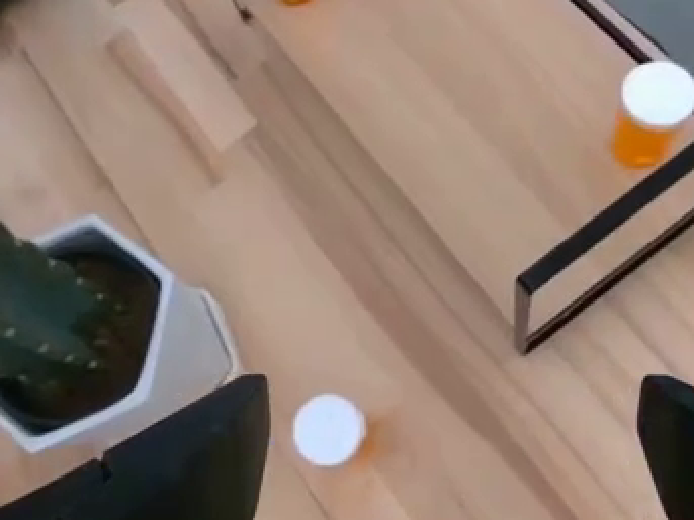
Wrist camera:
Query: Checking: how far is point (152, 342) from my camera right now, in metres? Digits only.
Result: 0.387
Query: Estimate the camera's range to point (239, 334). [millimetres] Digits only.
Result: 528
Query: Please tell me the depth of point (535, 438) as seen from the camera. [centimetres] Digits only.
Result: 45.1
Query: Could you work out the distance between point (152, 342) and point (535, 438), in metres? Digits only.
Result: 0.265
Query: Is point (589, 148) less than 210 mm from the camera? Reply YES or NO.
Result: NO
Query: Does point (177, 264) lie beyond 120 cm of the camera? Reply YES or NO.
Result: NO
